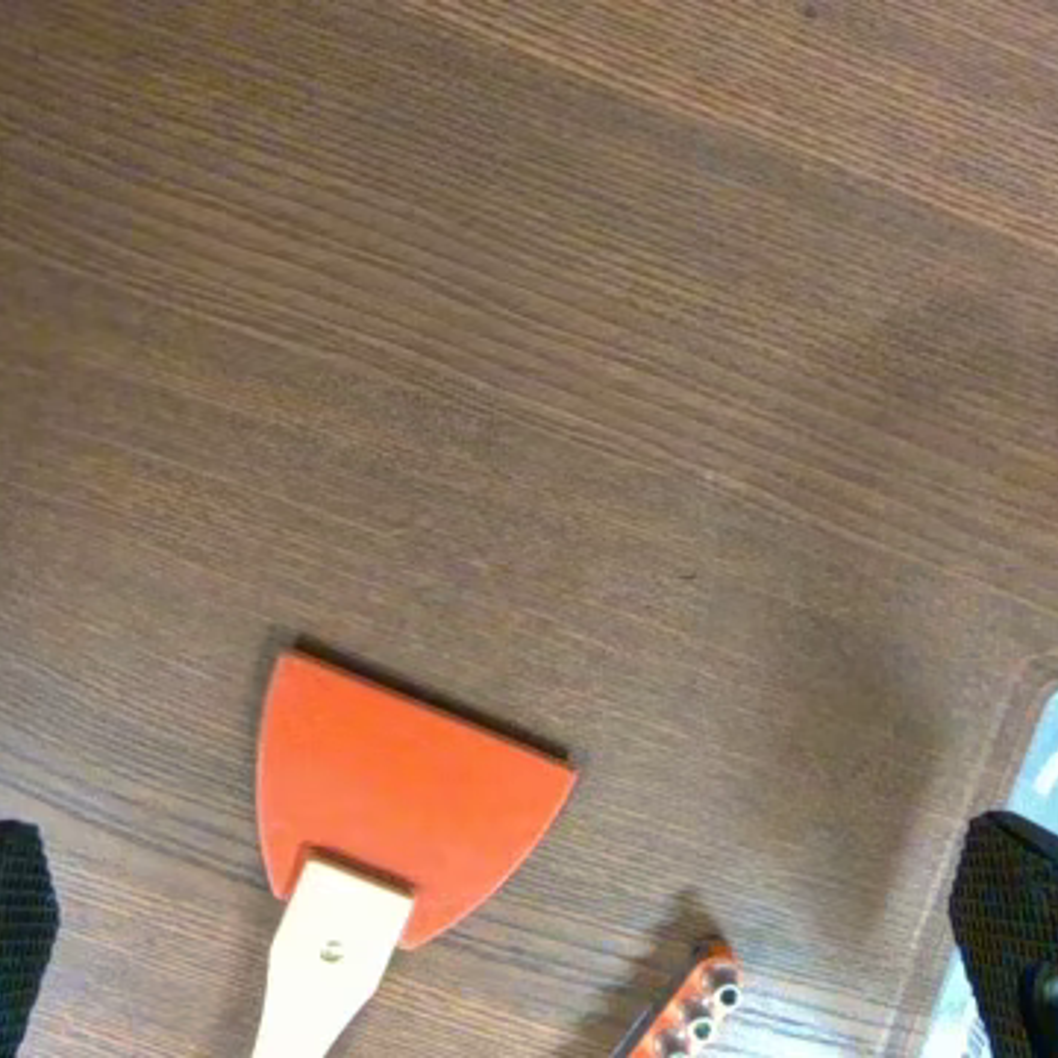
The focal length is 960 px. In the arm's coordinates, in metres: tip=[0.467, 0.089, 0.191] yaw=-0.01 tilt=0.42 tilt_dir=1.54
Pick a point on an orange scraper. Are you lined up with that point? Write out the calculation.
Orange scraper: pixel (412, 803)
Where the gripper would land: (503, 617)
Gap right in the image ≈ -0.027 m
Gap up in the image ≈ -0.057 m
Image right, in the arm's axes = (cos(yaw), sin(yaw)) = (cos(-0.01), sin(-0.01)) = (1.000, -0.010)
Image up, in the arm's axes = (-sin(yaw), cos(yaw)) = (0.010, 1.000)
Move = gap right · image right + gap up · image up = -0.027 · (1.000, -0.010) + (-0.057) · (0.010, 1.000) = (-0.028, -0.057) m
Target = tip + move = (0.467, 0.089) + (-0.028, -0.057) = (0.439, 0.032) m
Length of the move = √((-0.028)² + (-0.057)²) = 0.064 m
Lined up (within 0.02 m)? 0.064 ≥ 0.02, so no
